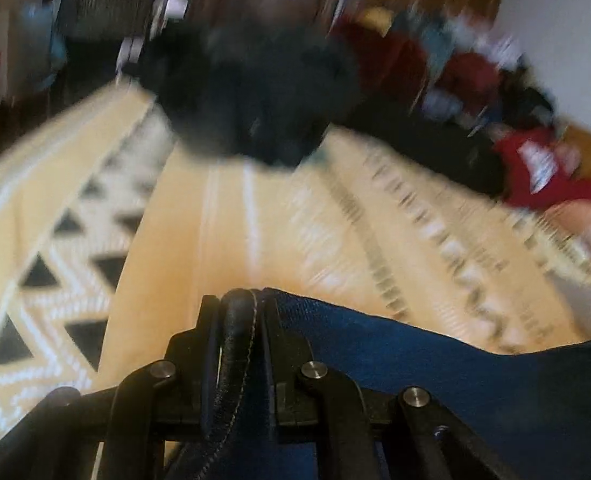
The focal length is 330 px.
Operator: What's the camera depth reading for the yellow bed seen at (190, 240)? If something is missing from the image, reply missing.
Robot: That's 339 millimetres.
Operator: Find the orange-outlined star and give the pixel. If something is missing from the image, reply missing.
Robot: missing
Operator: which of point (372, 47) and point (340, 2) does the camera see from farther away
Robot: Probably point (340, 2).
